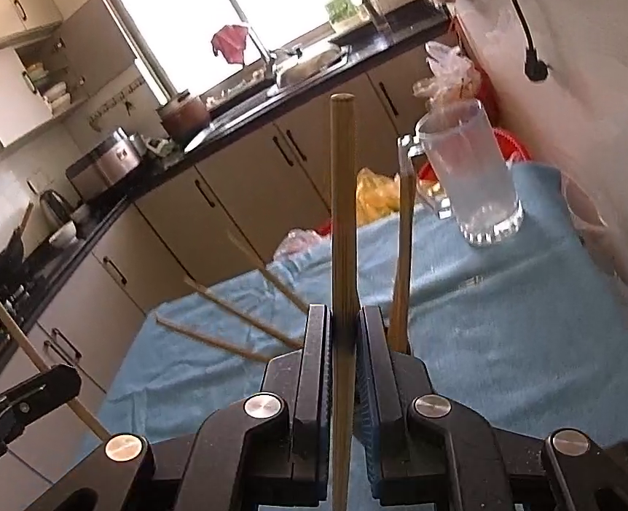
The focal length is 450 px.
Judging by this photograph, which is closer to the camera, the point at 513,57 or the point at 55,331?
the point at 513,57

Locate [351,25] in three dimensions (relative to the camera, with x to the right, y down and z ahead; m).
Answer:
(0.160, -1.013, 1.788)

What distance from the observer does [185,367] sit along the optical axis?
2.033 ft

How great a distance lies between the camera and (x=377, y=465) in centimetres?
7.0

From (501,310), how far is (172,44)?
2131 millimetres

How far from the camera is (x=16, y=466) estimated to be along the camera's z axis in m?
0.92

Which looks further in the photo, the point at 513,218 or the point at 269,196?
the point at 269,196

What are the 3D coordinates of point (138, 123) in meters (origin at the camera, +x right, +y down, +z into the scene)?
(-0.922, -0.663, 2.134)

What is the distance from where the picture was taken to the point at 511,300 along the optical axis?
1.348 ft

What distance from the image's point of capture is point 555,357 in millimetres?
334

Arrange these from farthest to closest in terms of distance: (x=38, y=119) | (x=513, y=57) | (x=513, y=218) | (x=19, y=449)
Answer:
(x=38, y=119)
(x=19, y=449)
(x=513, y=57)
(x=513, y=218)

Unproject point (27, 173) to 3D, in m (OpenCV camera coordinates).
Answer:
(-1.438, -0.364, 1.876)

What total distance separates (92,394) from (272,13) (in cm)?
175.2

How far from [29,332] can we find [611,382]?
54.62 inches

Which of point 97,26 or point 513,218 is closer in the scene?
point 513,218

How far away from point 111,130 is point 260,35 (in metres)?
0.95

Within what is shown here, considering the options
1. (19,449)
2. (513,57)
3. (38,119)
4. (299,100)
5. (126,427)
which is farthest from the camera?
(38,119)

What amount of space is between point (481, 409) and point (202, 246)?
1661mm

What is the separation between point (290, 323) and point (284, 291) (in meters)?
0.05

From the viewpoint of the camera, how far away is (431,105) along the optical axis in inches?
48.27

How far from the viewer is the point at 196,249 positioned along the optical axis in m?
1.88

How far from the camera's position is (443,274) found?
1.611 feet

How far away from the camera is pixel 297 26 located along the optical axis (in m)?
1.87
